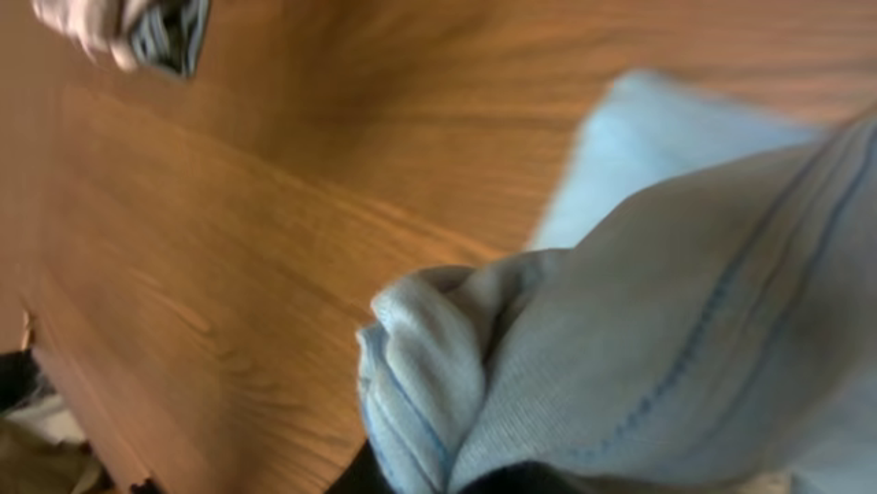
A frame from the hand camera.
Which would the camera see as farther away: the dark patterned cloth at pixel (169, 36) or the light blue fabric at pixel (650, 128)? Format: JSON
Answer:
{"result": "dark patterned cloth"}
